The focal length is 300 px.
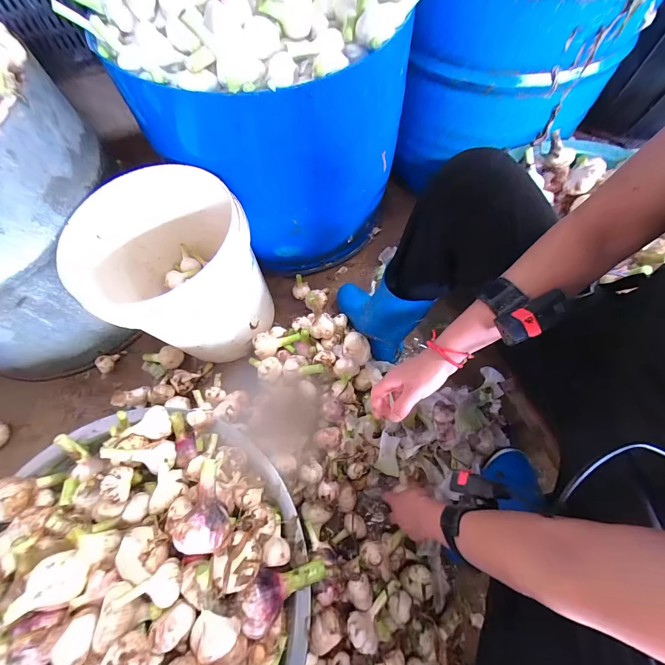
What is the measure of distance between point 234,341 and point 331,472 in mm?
333

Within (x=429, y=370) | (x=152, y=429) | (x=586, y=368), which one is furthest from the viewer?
(x=152, y=429)

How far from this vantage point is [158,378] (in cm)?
72.7

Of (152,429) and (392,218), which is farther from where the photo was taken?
(392,218)

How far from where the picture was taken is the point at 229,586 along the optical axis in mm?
367

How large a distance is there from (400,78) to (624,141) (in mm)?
914

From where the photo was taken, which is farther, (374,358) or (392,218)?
(392,218)

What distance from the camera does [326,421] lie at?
0.589 meters

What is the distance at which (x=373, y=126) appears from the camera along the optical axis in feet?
1.894

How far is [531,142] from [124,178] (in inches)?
35.36

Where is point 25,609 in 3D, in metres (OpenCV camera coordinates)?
(-0.355, 0.320, 0.343)

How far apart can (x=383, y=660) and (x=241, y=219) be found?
72.7 cm

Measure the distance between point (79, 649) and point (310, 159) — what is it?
757 millimetres

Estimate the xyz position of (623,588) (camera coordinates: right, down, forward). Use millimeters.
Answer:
(196, 172, 200)

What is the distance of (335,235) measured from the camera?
753 millimetres

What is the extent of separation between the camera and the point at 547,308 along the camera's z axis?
1.003 ft

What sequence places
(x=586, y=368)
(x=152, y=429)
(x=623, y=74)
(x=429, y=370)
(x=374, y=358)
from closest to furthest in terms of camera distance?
(x=429, y=370) < (x=586, y=368) < (x=152, y=429) < (x=374, y=358) < (x=623, y=74)

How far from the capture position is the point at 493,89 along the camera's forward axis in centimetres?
62.9

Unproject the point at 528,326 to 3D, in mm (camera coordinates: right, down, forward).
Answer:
(201, -6, 305)

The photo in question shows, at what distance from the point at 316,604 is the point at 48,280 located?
28.22 inches

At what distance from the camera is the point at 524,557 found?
266 mm

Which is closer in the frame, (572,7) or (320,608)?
(320,608)

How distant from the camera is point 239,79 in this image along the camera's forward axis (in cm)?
48.6
